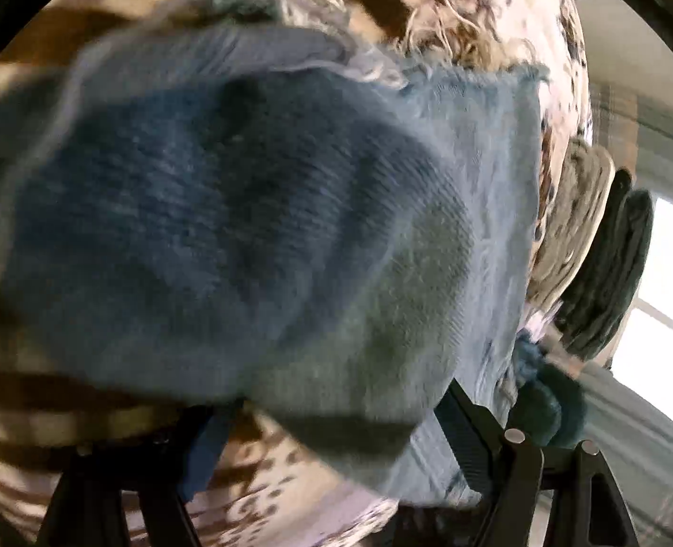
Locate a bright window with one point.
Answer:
(667, 317)

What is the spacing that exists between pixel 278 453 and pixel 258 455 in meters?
0.013

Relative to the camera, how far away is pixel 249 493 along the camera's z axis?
12.0cm

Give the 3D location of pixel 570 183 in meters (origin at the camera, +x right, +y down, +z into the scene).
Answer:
(0.396, -0.164, 0.360)

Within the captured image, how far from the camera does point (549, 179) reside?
29.0 cm

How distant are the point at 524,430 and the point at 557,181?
0.589m

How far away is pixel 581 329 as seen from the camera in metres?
0.342

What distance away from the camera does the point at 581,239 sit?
348 millimetres

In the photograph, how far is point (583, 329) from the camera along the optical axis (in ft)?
1.116

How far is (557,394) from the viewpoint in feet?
2.036

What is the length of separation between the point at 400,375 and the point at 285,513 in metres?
0.173

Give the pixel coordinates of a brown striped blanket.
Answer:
[27,403]

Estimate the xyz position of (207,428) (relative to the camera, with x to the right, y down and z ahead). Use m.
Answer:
(-0.034, 0.040, 0.063)

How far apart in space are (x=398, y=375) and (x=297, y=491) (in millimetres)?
141

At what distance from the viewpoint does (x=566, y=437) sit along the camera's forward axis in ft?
1.804

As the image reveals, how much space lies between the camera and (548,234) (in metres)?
0.390
